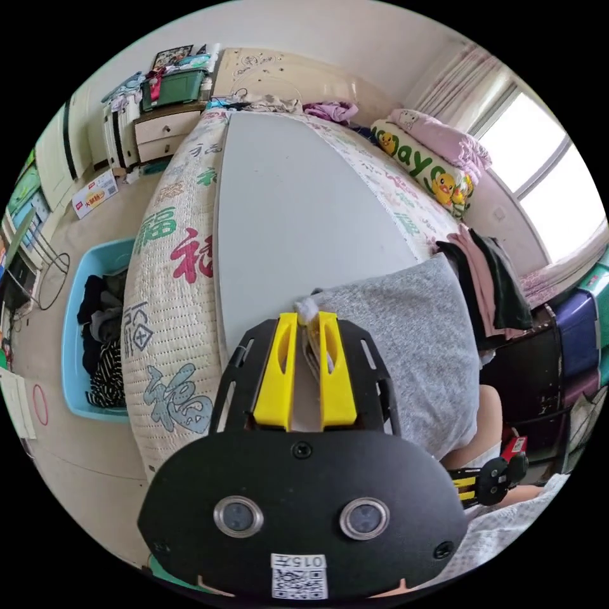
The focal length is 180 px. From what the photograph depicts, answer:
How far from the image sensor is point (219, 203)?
0.304 m

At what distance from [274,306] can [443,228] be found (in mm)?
1089

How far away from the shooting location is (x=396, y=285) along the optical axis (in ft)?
0.827

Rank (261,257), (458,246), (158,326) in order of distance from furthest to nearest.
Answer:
(458,246) > (261,257) > (158,326)

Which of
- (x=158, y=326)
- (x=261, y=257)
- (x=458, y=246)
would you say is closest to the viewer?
(x=158, y=326)

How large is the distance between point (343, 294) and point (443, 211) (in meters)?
1.466

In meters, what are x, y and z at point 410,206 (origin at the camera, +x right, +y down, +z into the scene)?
(0.495, -0.497, 0.678)

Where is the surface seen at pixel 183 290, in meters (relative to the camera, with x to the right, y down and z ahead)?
(-0.191, -0.033, 0.238)

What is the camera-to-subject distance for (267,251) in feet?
0.956

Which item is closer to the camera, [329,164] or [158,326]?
[158,326]

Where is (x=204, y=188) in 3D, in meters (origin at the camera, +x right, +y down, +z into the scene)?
(-0.252, -0.305, 0.339)

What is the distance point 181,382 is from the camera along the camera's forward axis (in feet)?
0.623

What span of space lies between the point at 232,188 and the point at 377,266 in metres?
0.370

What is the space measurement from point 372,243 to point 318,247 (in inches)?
5.84

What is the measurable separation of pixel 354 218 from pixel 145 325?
493 mm

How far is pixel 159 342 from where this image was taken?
0.198 metres

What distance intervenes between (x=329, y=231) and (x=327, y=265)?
0.321 ft

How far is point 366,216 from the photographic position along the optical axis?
0.440 meters

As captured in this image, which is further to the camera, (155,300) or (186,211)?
(186,211)

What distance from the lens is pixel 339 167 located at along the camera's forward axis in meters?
0.565

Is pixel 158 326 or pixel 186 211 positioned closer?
pixel 158 326

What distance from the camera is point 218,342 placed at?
0.228 metres

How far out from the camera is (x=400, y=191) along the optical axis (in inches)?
28.57
